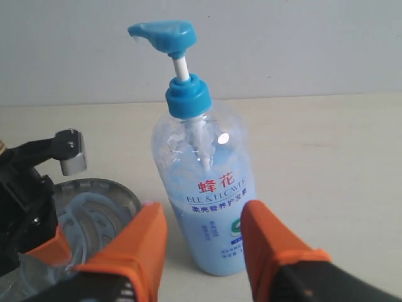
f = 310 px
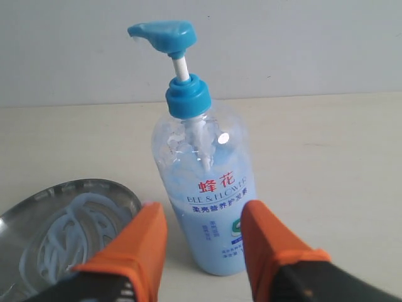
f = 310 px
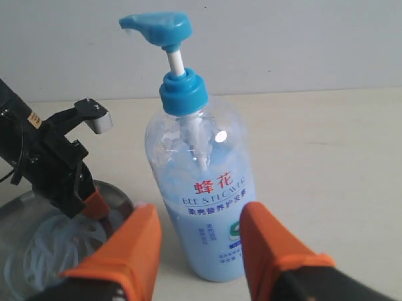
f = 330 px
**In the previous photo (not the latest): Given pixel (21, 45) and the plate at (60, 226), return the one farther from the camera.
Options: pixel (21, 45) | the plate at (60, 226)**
pixel (21, 45)

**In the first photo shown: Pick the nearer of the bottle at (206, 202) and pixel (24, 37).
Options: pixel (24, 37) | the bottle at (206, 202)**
the bottle at (206, 202)

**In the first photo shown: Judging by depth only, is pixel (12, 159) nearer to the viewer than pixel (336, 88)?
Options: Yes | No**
Yes

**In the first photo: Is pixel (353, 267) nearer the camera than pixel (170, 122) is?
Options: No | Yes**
No

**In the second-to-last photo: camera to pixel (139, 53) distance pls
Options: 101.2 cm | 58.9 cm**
58.9 cm

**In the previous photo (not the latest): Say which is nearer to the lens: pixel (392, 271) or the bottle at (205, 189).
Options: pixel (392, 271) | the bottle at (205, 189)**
the bottle at (205, 189)

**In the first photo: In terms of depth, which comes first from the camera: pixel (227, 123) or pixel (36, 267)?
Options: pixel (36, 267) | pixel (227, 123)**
pixel (227, 123)

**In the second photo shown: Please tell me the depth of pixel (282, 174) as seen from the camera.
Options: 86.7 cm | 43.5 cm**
43.5 cm

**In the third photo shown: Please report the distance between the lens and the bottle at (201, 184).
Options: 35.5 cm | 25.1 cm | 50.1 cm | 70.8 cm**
25.1 cm

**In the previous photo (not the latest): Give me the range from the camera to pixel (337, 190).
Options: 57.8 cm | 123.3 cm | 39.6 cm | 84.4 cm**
39.6 cm

